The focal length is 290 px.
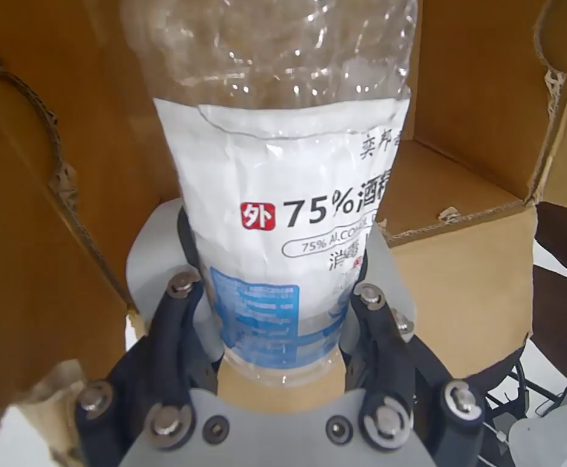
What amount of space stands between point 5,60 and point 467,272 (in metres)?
0.296

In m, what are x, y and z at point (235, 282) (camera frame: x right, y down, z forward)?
(-0.014, 0.014, 0.085)

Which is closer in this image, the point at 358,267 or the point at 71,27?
the point at 358,267

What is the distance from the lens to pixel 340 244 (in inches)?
3.11

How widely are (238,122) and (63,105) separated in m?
0.163

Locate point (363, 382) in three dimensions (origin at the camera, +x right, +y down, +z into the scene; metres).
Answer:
(0.022, 0.040, 0.079)

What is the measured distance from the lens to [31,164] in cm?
12.3

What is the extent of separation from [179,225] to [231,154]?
0.064 metres

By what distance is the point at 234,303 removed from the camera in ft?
0.299

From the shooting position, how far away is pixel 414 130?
1.059 feet

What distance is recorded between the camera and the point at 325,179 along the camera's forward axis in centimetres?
6.5

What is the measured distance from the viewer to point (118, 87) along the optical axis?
0.247m

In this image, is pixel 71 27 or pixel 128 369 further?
pixel 71 27

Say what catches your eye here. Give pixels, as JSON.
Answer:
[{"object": "clear plastic bottle", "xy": [274, 54]}]

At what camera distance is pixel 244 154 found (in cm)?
6.1

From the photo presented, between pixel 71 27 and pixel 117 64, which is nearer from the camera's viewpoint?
pixel 71 27

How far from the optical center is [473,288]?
0.214 m

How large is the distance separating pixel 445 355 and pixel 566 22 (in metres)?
0.233
